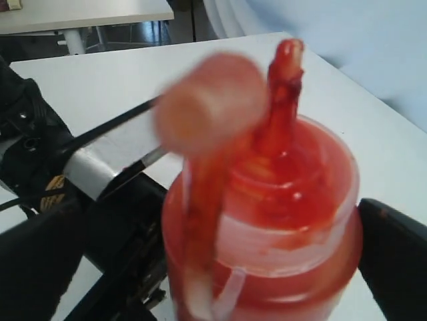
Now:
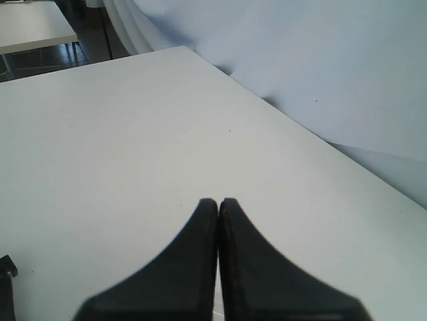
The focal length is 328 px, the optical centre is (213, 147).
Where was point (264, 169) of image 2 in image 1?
[386, 184]
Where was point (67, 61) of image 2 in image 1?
[151, 40]
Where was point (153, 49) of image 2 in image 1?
[245, 33]
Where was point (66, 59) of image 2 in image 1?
[151, 38]
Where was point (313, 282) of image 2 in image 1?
on the gripper
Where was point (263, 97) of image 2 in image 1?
[381, 99]
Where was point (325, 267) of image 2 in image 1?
out of view
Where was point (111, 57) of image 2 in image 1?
[194, 40]
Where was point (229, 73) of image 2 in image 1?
[338, 67]
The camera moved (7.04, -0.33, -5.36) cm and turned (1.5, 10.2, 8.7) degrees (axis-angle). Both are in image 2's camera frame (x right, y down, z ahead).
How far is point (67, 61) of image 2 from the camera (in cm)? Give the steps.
Match in image 1: (151, 40)
Lens distortion: small
With the camera's turn undone = (151, 40) rotated by (-1.5, -10.2, -8.7) degrees = (73, 59)
Disparity in x = 73 - 67 = 6 px, too small to triangulate
Depth by eye ≈ 242.3 cm
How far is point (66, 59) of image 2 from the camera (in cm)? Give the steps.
Match in image 1: (151, 38)
Lens distortion: small
With the camera's turn undone = (151, 38) rotated by (-1.5, -10.2, -8.7) degrees = (72, 57)
Disparity in x = 72 - 66 = 6 px, too small to triangulate
Depth by eye ≈ 247.1 cm
